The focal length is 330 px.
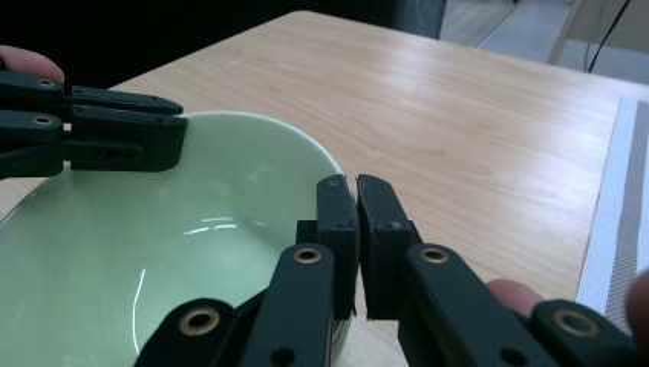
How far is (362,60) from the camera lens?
441 millimetres

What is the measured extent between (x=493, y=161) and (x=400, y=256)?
0.820ft

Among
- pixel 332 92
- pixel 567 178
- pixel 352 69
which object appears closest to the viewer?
pixel 567 178

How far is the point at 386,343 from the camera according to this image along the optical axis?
18.1cm

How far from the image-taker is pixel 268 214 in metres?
0.161

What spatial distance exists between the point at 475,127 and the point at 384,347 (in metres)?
0.233

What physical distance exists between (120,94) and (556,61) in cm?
171.4

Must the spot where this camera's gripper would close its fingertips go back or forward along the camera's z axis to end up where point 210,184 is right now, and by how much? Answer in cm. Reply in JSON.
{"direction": "forward", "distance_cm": 4.0}

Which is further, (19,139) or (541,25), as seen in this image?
(541,25)

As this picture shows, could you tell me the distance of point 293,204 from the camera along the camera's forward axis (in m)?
0.148

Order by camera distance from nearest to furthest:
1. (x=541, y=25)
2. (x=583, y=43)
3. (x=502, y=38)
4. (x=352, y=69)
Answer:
(x=352, y=69) < (x=583, y=43) < (x=502, y=38) < (x=541, y=25)

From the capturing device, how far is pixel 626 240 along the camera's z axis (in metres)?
0.224

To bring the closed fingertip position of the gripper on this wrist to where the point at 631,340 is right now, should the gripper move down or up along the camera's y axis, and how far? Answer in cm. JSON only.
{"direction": "down", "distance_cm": 1.7}

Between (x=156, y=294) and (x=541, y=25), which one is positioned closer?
(x=156, y=294)

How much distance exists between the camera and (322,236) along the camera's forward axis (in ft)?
0.251

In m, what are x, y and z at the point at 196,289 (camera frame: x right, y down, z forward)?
(-0.058, 0.049, 0.152)

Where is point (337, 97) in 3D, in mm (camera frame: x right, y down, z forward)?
(15, -96, 373)

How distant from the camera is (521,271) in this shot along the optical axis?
0.688 ft

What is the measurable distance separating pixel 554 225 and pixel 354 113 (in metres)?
0.202

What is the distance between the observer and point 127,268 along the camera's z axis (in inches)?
5.44

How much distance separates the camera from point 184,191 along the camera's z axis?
149 millimetres

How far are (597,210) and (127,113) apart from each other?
11.87 inches

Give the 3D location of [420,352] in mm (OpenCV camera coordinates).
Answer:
(19, 34, 66)

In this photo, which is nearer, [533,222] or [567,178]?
[533,222]

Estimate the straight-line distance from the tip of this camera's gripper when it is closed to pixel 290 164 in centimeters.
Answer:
3.5

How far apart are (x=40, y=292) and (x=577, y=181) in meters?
0.337

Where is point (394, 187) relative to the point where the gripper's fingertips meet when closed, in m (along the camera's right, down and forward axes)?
(0.048, -0.003, 0.155)
